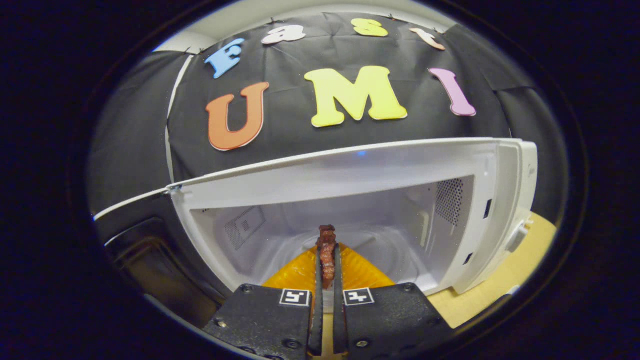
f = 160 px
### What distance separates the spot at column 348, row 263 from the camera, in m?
Its depth is about 0.109 m.

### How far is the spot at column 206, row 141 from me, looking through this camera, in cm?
45.9 cm.

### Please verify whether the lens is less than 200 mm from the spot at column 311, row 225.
no

